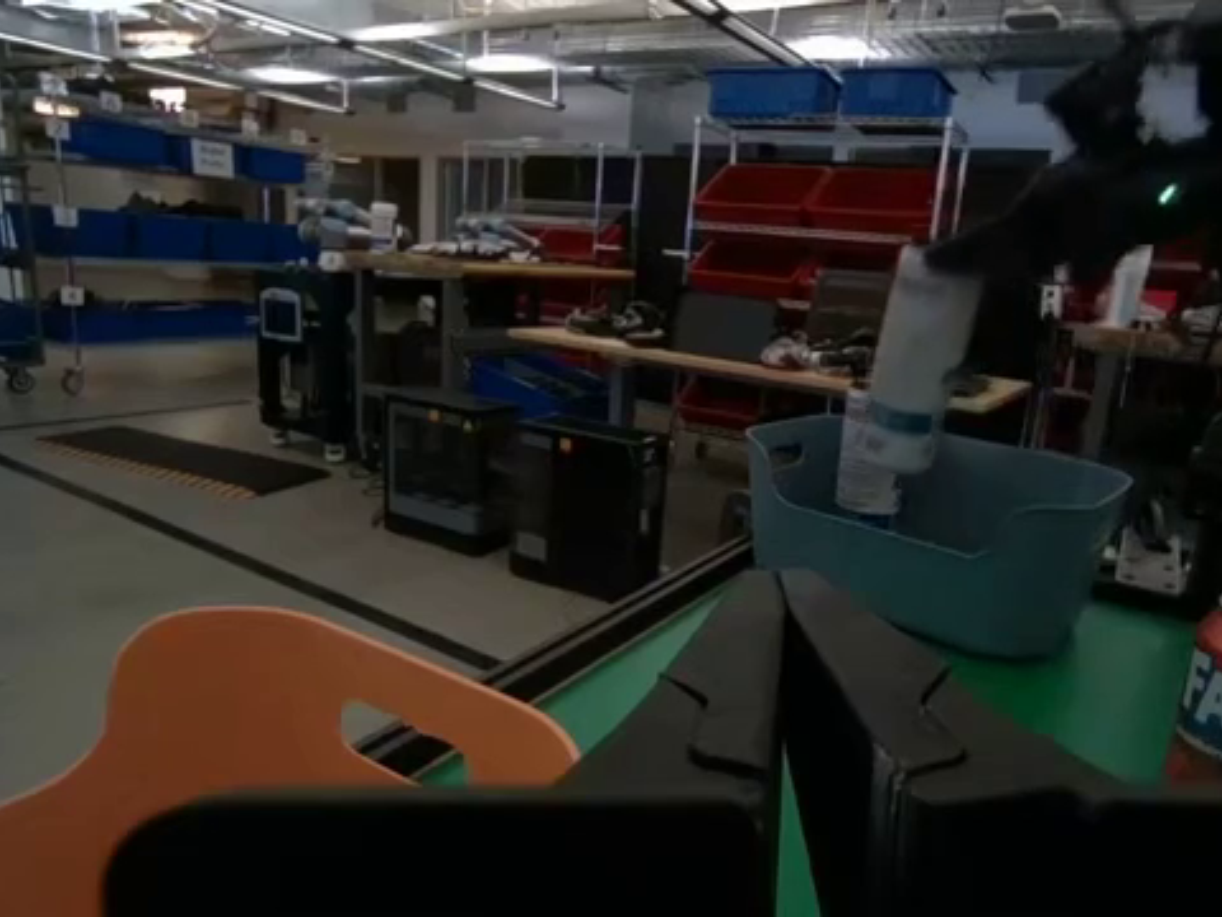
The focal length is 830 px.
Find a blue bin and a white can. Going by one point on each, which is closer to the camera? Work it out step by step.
Blue bin: at (973, 574), depth ≈ 54.3 cm
White can: at (866, 482), depth ≈ 62.2 cm
Depths: 54.3 < 62.2
Answer: blue bin
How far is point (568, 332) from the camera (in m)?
3.105
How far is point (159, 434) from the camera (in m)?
4.063
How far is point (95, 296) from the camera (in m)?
4.321
